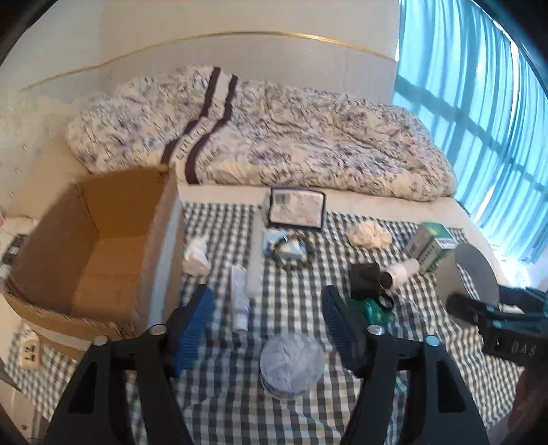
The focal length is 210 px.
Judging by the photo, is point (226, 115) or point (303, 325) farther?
point (226, 115)

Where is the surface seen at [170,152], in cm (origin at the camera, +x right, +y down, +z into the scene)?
(-28.2, -24.1, 54.4)

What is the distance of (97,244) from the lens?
0.342 metres

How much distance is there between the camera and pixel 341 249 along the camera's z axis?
38.1cm

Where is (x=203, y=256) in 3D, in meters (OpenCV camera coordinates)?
(-0.099, 0.036, 0.326)

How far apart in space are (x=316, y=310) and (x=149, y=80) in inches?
41.14

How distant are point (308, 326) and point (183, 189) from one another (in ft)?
1.516

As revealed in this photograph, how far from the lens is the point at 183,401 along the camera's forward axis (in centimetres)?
17.8

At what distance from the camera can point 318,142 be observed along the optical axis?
0.616 metres

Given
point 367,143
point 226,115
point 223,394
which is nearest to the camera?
point 223,394

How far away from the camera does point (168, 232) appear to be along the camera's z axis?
243 millimetres

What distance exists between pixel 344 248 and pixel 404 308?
0.161 metres

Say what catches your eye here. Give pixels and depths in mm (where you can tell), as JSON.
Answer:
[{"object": "open cardboard box", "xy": [102, 246], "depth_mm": 340}, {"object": "tape roll", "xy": [476, 270]}, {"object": "clear round plastic container", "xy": [291, 366]}]

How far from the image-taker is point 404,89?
92.8cm

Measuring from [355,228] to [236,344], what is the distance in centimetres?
30.2

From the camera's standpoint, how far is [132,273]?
307mm

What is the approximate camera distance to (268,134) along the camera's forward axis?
2.273 feet

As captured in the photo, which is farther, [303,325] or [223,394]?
[303,325]
